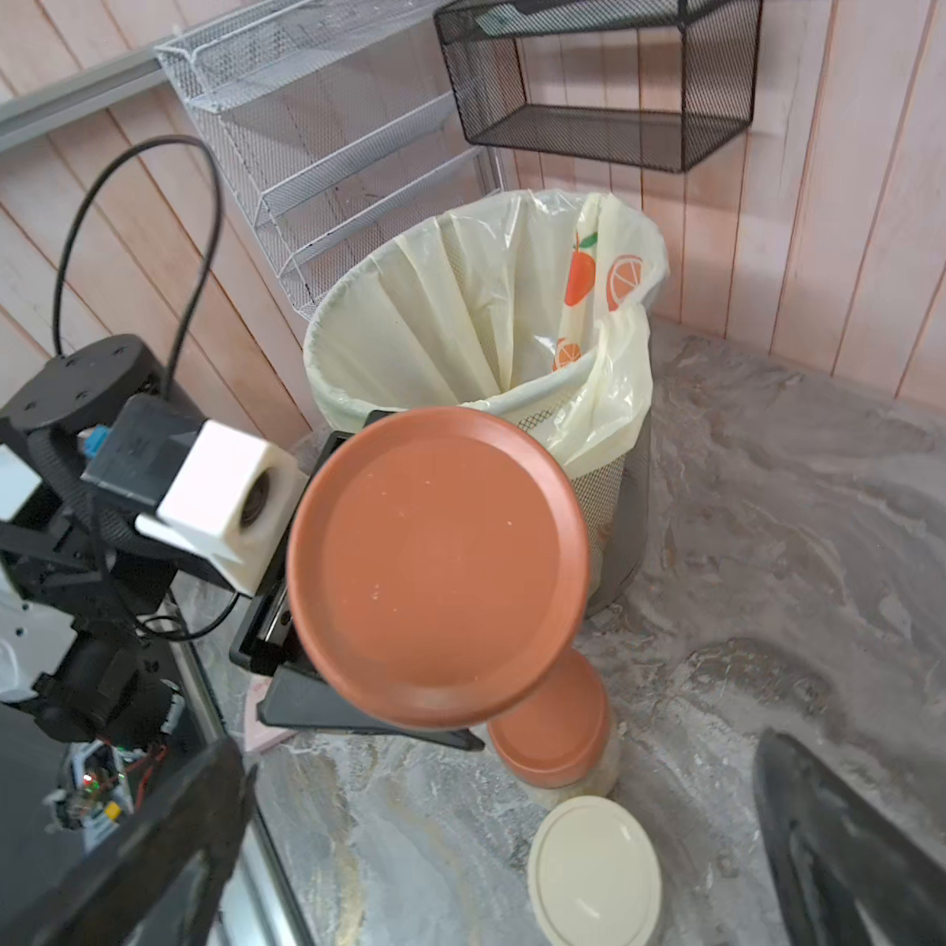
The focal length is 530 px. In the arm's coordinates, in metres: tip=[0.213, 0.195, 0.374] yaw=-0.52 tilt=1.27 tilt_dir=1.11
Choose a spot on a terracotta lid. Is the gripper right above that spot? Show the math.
Terracotta lid: pixel (440, 549)
Where the gripper would land: below the image
Offset right in the image ≈ -0.020 m
Offset up in the image ≈ 0.051 m
Image right, in the arm's axes = (cos(yaw), sin(yaw)) = (cos(-0.52), sin(-0.52)) = (0.868, -0.497)
Image up, in the arm's axes = (-sin(yaw), cos(yaw)) = (0.497, 0.868)
Move = offset right · image right + offset up · image up = -0.020 · (0.868, -0.497) + 0.051 · (0.497, 0.868) = (0.008, 0.054) m
Goal = tip + move = (0.213, 0.195) + (0.008, 0.054) = (0.221, 0.249) m
Distance to move = √(0.008² + 0.054²) = 0.055 m
Lined up (within 0.02 m)? 0.055 ≥ 0.02, so no
